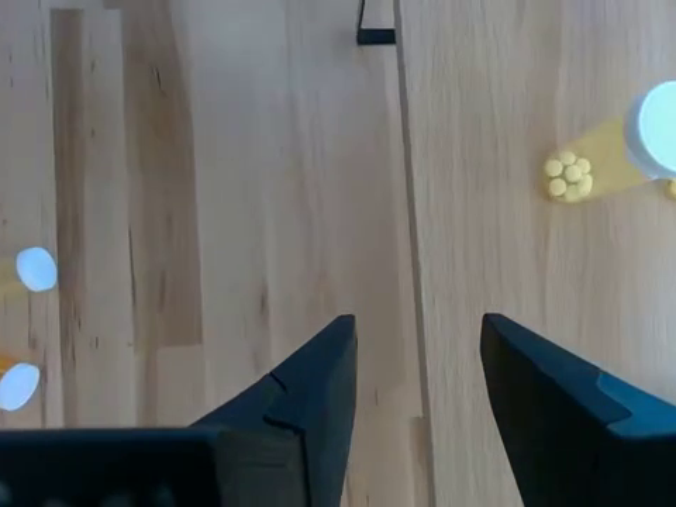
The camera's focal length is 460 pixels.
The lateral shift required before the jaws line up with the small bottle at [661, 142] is 6.5 cm right.
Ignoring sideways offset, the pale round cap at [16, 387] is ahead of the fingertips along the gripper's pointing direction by 12.4 cm.
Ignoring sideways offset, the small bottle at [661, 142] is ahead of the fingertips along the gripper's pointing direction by 3.2 cm.
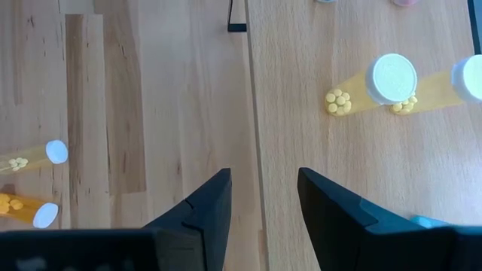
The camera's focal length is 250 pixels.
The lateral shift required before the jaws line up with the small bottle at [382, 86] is 6.0 cm right.
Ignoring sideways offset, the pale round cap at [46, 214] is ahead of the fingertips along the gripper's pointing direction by 12.1 cm.
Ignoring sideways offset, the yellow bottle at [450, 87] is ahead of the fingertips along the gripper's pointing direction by 4.6 cm.
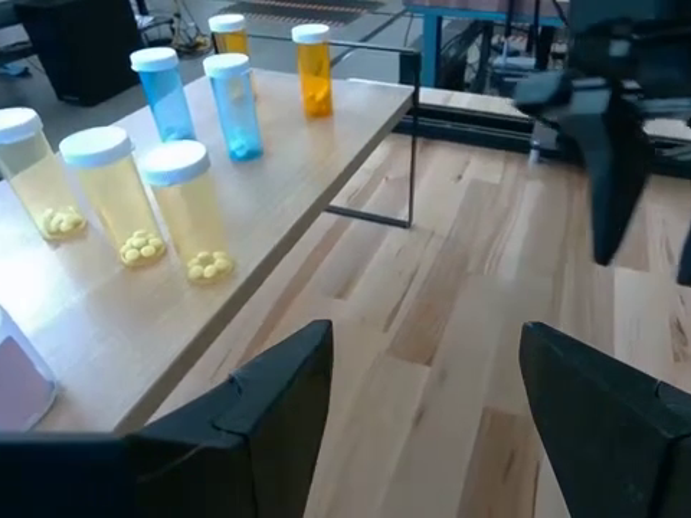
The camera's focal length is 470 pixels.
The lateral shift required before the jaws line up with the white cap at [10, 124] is 18.4 cm left.
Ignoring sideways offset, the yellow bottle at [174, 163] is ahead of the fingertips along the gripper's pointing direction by 8.7 cm.
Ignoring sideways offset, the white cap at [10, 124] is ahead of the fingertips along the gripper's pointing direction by 12.1 cm.
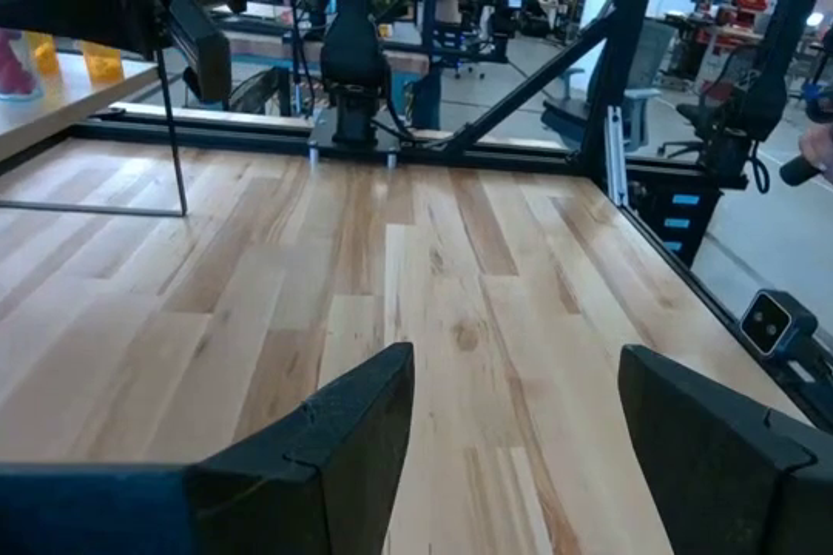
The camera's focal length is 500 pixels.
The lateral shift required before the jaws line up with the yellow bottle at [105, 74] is 29.4 cm left.
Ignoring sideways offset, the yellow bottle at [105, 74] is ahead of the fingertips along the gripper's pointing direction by 30.4 cm.
